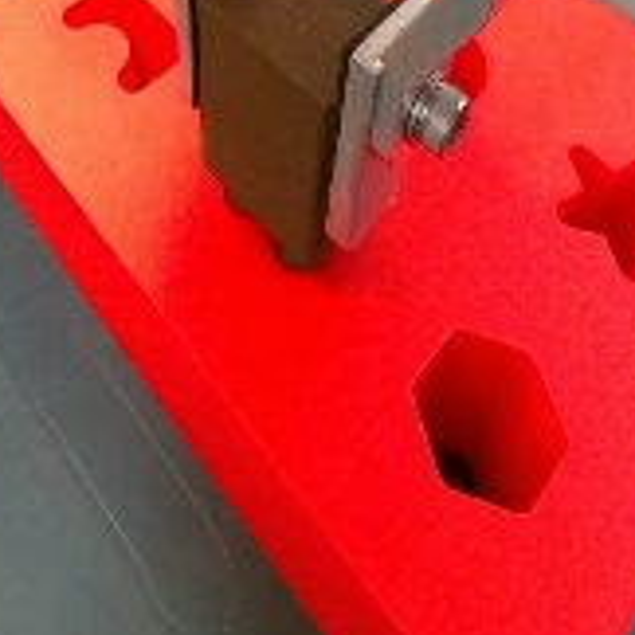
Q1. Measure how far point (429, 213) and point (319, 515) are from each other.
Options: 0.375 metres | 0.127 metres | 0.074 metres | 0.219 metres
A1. 0.074 metres

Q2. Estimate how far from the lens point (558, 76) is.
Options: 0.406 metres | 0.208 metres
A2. 0.208 metres

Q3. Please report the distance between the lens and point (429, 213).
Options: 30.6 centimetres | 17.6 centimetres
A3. 17.6 centimetres

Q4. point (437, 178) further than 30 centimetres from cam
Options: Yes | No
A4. No

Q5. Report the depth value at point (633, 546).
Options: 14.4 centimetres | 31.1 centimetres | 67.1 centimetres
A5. 14.4 centimetres

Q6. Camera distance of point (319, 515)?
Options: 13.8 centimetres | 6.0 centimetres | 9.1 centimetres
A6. 13.8 centimetres

